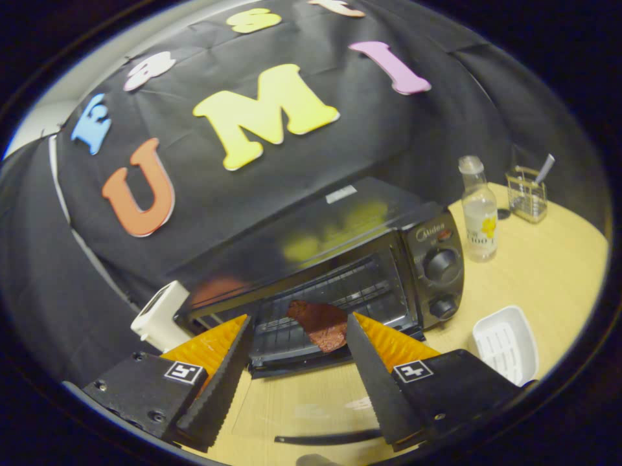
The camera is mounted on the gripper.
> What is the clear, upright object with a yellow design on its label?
A bottle
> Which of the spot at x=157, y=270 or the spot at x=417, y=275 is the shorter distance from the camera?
The spot at x=417, y=275 is nearer.
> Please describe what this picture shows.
A two-fingered gripper is positioned before a black toaster oven with its door open and a reddish-brown item at its front, on a light wooden table with various other objects, against a black cloth backdrop decorated with colourful letters.
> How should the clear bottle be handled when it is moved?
It should be grasped firmly around its body and kept upright.
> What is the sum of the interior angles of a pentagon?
The interior angles of a pentagon sum to 540 degrees.
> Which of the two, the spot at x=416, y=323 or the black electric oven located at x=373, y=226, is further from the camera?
The spot at x=416, y=323, by depth.
